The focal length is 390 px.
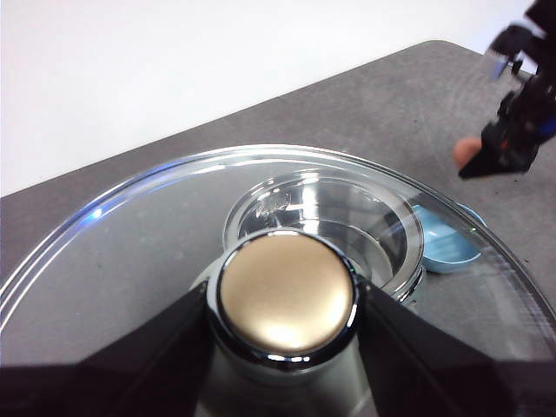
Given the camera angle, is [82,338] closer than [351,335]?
No

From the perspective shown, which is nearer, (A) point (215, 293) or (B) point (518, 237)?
(A) point (215, 293)

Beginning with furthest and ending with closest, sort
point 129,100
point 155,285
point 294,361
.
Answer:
point 129,100, point 155,285, point 294,361

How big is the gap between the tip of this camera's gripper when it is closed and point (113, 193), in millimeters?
110

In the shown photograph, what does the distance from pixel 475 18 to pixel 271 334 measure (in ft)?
4.520

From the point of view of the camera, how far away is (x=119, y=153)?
84.2cm

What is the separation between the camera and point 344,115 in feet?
2.914

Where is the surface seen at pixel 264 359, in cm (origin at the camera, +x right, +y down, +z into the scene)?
(-0.5, 3.6, 9.4)

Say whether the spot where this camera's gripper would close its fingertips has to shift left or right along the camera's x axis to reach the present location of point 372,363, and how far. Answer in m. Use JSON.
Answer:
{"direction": "right", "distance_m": 0.023}

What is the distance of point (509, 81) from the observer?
3.066 feet

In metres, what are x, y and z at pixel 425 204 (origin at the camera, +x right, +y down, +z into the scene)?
(0.076, -0.002, 0.215)

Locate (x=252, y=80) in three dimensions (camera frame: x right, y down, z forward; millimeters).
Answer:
(-74, -298, 915)

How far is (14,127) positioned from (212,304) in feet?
2.541

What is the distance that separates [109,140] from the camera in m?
0.815

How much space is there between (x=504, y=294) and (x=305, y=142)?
671 mm

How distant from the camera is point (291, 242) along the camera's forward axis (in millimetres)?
113

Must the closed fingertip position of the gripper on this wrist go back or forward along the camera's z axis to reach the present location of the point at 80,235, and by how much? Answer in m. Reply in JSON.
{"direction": "forward", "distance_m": 0.055}

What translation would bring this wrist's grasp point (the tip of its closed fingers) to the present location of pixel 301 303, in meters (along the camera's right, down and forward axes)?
(0.005, -0.003, -0.032)

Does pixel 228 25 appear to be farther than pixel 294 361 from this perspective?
Yes

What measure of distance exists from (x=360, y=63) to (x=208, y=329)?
106.3cm

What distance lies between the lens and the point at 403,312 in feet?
0.335

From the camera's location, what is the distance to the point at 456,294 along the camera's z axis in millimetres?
542

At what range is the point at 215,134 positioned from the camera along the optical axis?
876mm

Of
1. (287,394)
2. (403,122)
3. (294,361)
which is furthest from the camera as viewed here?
(403,122)

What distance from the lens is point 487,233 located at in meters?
0.191

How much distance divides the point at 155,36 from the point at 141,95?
117mm
